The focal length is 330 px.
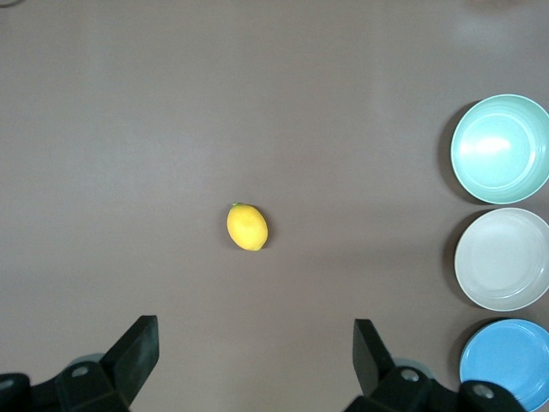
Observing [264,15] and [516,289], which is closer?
[264,15]

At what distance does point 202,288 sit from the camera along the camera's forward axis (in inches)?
24.91

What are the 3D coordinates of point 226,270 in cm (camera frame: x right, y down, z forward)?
(-9.5, 11.6, 63.1)

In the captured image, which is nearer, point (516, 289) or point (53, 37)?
point (53, 37)

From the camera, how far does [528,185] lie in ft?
2.02

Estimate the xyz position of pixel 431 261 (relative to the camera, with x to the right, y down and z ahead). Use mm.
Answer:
(300, 100, 641)

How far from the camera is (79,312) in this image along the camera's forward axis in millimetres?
629

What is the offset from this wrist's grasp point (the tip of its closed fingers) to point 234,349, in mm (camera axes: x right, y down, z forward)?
(-72, 209, 479)

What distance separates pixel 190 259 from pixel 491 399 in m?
0.58

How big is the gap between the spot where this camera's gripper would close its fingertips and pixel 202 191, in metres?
0.48

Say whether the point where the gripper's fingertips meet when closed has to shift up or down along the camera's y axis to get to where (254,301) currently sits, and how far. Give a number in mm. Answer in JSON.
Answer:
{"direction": "down", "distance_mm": 114}

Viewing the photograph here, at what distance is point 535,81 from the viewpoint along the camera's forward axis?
61.9 cm

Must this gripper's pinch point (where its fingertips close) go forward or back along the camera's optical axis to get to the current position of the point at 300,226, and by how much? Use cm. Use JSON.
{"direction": "forward", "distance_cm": 46.5}

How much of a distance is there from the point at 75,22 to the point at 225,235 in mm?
468

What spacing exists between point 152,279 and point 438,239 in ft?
1.82

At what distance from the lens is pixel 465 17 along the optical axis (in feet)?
2.00

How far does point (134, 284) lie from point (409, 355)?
0.55 m

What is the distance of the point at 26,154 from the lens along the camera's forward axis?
0.60m

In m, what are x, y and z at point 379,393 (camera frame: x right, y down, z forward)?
(0.030, 0.053, 0.095)

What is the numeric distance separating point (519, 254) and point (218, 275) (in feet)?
1.90

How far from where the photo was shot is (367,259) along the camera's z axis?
0.64m

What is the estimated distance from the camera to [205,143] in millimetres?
612

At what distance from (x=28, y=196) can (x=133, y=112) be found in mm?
251

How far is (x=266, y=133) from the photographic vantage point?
61.4cm
